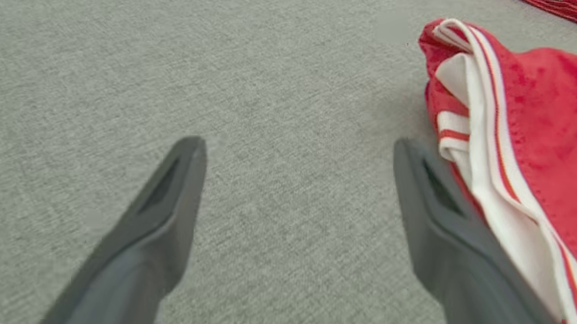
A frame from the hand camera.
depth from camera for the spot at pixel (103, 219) 15.3 cm
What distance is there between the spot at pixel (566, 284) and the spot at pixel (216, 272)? 10.3 cm
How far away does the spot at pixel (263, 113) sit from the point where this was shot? 19.9 cm
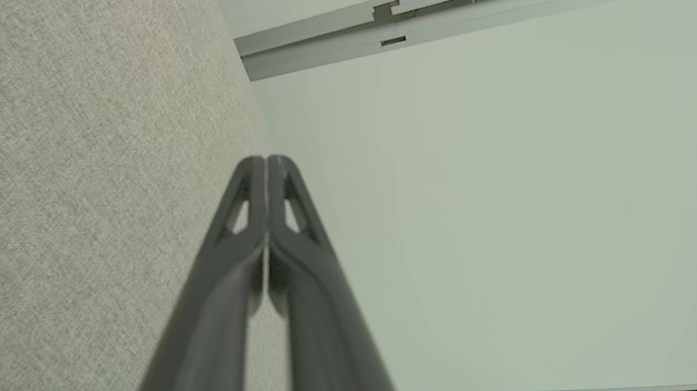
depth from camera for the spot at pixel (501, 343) 113.4 cm
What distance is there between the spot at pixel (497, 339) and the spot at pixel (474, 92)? 60.2 cm
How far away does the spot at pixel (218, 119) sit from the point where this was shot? 32.4 cm
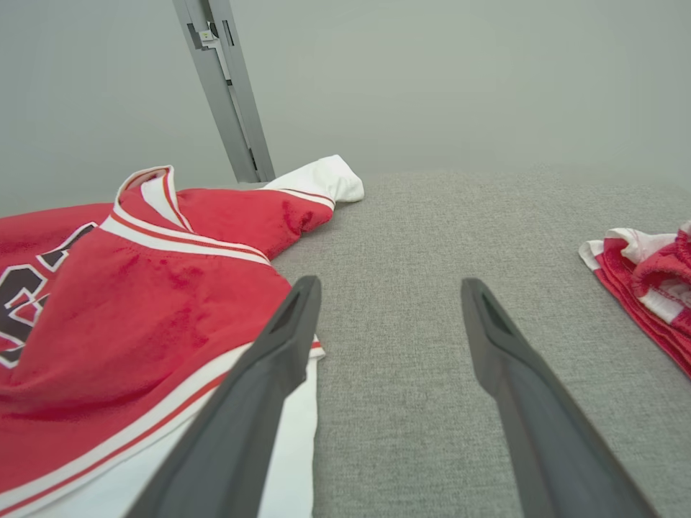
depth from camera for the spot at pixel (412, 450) 15.1 cm
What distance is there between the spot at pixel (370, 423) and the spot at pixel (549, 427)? 11.2 cm
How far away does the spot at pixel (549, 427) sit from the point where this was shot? 6.2 cm
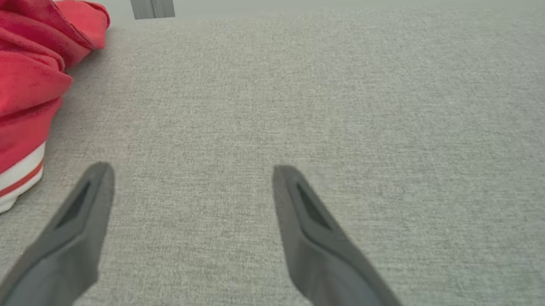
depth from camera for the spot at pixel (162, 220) 19.6 cm
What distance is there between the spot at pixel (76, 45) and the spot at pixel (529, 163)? 28.4 cm
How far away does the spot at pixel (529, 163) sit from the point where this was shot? 23.5 cm
